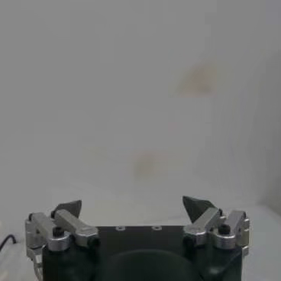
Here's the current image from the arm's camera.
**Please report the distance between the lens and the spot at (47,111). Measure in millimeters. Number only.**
562

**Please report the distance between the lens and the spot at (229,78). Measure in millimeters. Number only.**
594

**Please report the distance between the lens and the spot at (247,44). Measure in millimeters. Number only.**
586

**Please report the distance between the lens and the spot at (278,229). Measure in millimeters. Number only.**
528

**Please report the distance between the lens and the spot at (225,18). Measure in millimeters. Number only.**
572

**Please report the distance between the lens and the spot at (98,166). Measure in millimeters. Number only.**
593

